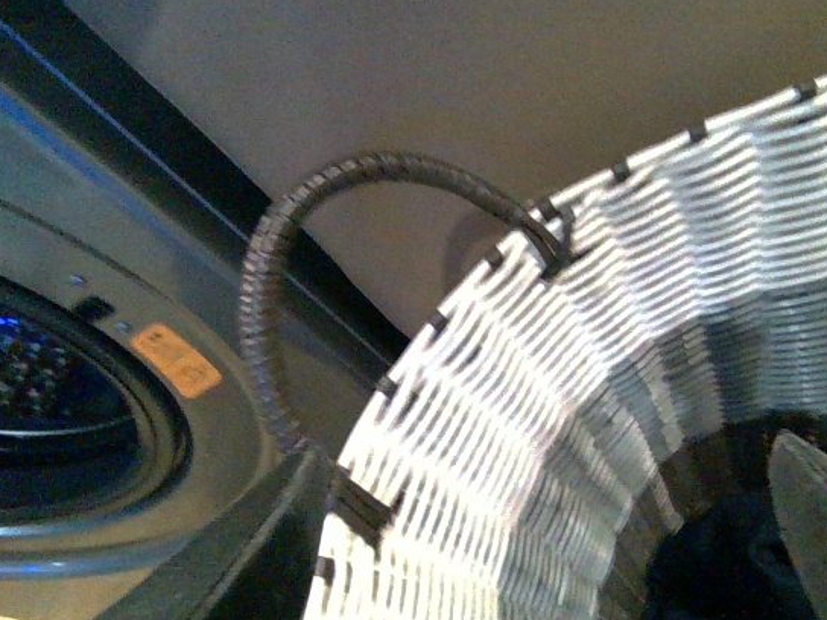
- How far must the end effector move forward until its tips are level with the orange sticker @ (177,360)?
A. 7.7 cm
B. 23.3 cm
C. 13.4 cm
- B
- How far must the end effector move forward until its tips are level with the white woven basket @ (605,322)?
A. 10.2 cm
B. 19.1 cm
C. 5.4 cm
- B
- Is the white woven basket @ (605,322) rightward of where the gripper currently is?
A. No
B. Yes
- B
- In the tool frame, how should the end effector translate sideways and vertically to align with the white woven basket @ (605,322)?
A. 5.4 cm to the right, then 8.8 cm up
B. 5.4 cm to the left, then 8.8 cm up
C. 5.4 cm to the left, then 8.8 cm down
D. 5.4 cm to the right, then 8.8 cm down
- D
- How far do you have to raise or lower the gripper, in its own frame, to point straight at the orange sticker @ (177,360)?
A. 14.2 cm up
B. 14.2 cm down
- B
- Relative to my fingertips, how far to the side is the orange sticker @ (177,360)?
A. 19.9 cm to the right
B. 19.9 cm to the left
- B
